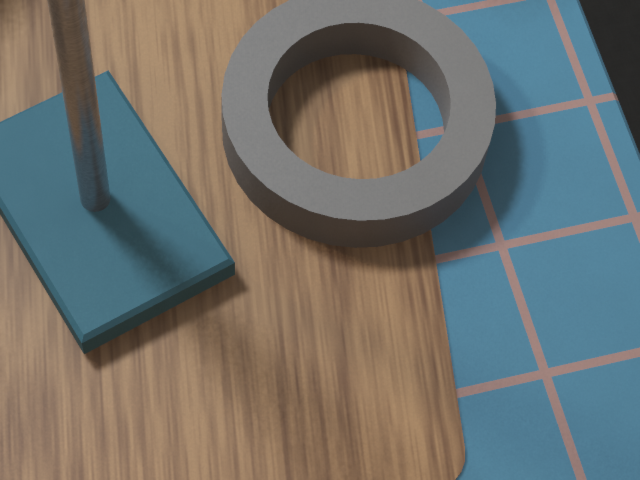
Quick one: depth of the spot at (426, 88)? Answer in centimetres. Digits only.
72.0
What is the direct line distance between the spot at (441, 213) and the spot at (239, 76)? Answer in centimetres. Digits only.
10.1
Tell me the distance from the camera to the spot at (526, 451). Answer in centimetres. Digits only.
64.6
Say how far the spot at (526, 451) is from the spot at (205, 270). Answer in centimetres. Digits only.
14.4
What's the depth of the spot at (205, 270) in this frame? Answer in centimetres. Digits only.
65.7
